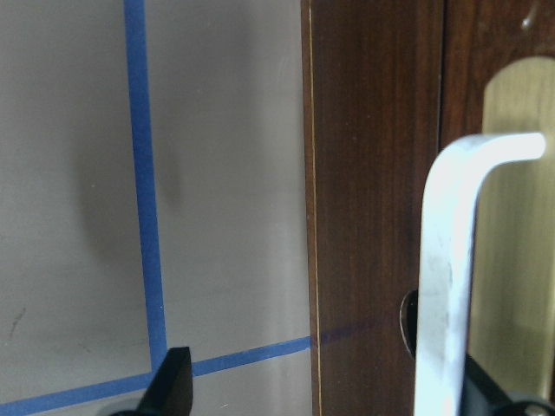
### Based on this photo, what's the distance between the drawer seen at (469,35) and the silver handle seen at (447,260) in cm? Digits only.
9.0

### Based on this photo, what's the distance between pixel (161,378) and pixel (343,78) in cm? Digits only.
16.6

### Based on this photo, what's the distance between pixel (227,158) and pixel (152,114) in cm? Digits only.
4.9

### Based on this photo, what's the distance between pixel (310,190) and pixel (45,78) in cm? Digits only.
15.7

